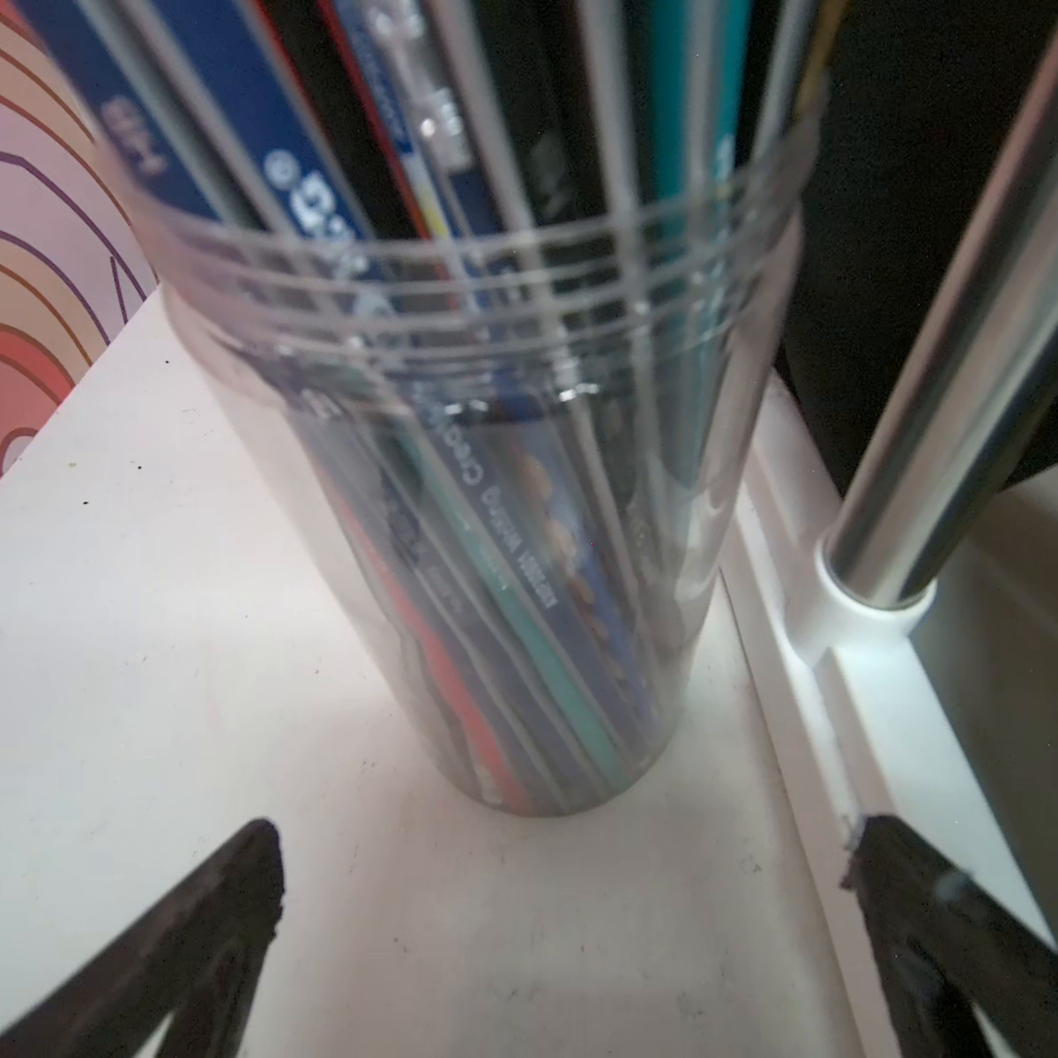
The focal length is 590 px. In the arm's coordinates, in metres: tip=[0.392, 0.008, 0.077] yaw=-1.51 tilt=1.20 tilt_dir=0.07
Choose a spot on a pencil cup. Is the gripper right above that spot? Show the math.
Pencil cup: pixel (515, 398)
Spot straight below the gripper: (574, 932)
Offset right in the image ≈ -0.005 m
Offset up in the image ≈ 0.022 m
Image right, in the arm's axes = (cos(yaw), sin(yaw)) = (cos(-1.51), sin(-1.51)) = (0.061, -0.998)
Image up, in the arm's axes = (-sin(yaw), cos(yaw)) = (0.998, 0.061)
Move = offset right × image right + offset up × image up = -0.005 × (0.061, -0.998) + 0.022 × (0.998, 0.061) = (0.022, 0.006) m
Goal = tip + move = (0.392, 0.008) + (0.022, 0.006) = (0.414, 0.014) m
Distance to move = √(0.022² + 0.006²) = 0.023 m
Lined up (within 0.02 m)? 0.023 ≥ 0.02, so no
